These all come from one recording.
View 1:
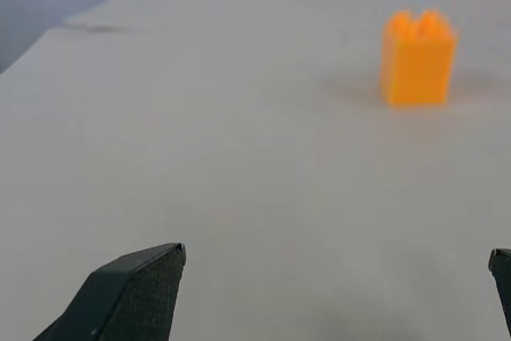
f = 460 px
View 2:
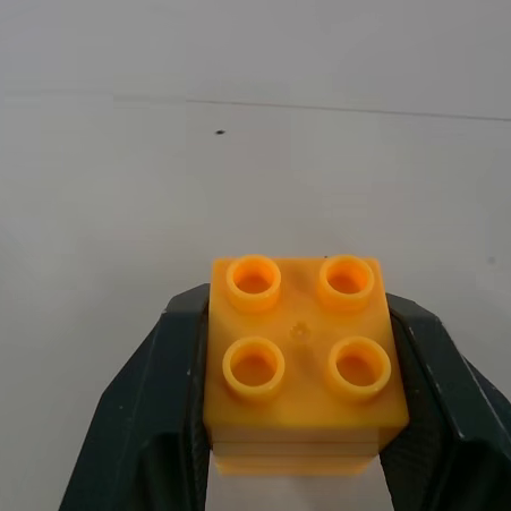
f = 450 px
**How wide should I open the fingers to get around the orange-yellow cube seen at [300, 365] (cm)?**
3.1 centimetres

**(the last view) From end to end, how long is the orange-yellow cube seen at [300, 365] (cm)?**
4.4 centimetres

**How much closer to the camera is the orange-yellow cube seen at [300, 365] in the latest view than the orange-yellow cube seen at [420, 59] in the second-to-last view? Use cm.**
16.5 centimetres

